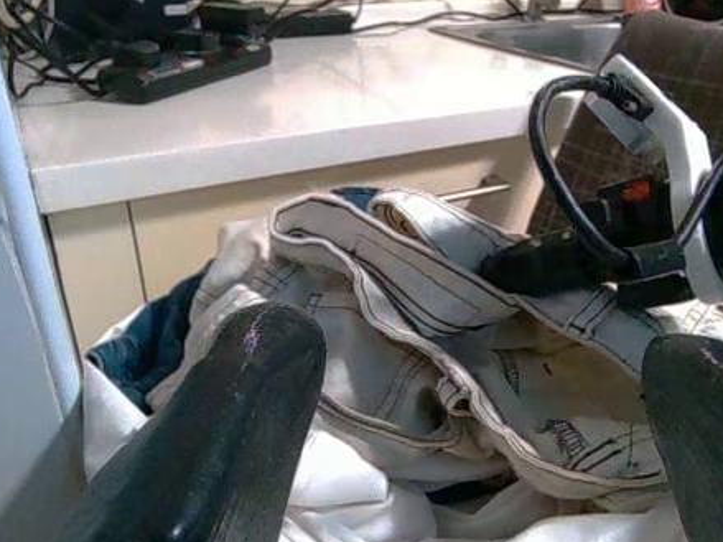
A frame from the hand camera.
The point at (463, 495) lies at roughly 29.5 centimetres from the camera.
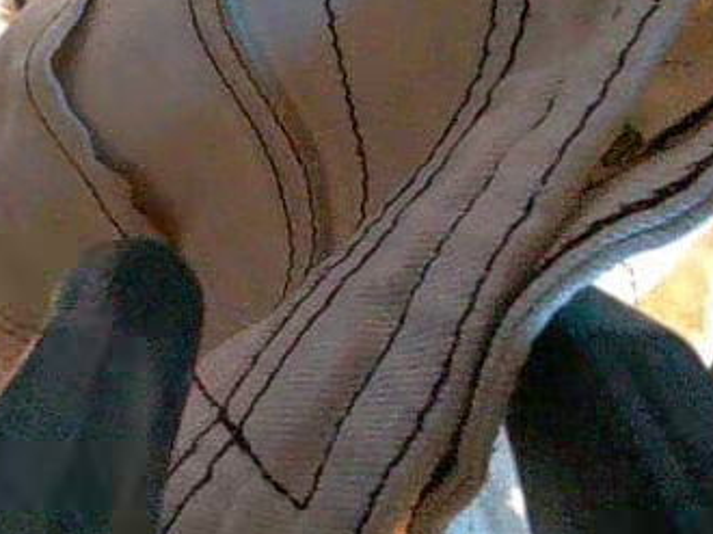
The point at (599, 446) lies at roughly 7.6 centimetres from the camera.
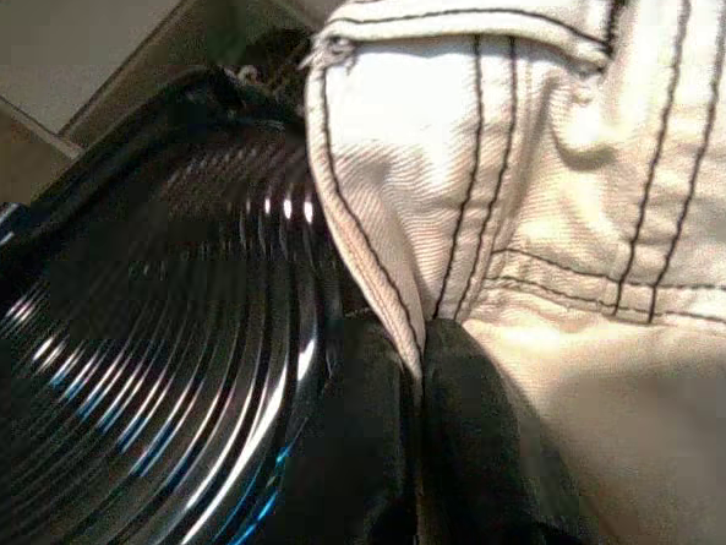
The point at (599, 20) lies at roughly 7.7 centimetres from the camera.
